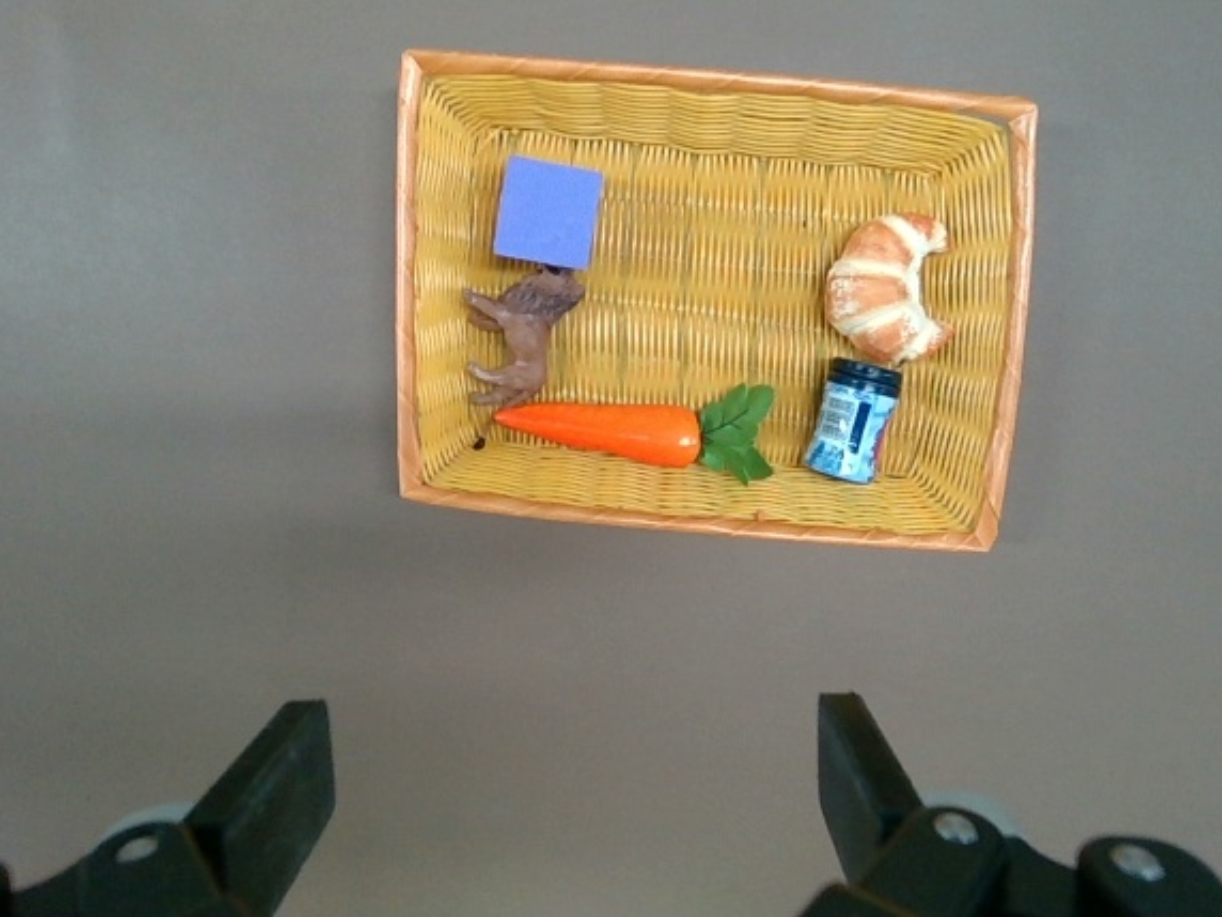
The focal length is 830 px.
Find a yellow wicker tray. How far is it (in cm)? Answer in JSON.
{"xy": [740, 178], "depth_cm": 56.6}
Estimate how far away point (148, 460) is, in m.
0.599
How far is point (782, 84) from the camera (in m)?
0.496
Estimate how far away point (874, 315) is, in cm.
53.3
